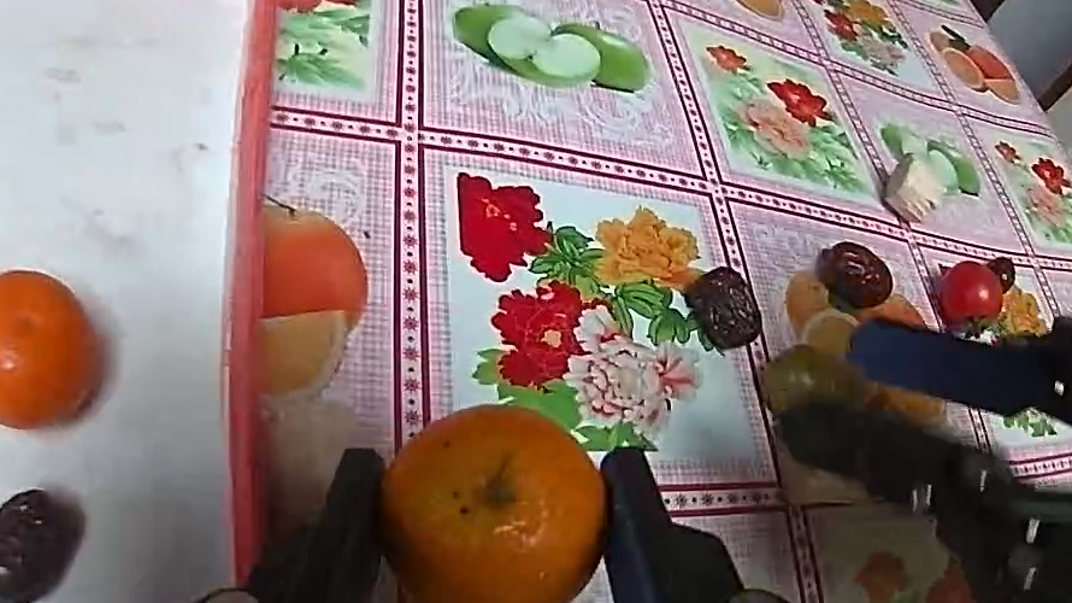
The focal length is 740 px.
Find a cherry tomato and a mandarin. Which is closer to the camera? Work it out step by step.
Cherry tomato: pixel (972, 291), depth ~ 27.6 cm
Mandarin: pixel (494, 514), depth ~ 9.9 cm
Compare the depths: 9.9 < 27.6
Answer: mandarin
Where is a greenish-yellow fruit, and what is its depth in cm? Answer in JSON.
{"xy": [810, 375], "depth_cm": 21.9}
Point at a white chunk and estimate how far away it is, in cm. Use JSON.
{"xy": [918, 182], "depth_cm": 30.3}
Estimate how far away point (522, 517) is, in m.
0.099
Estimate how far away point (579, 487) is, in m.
0.104
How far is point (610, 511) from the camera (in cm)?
10.6
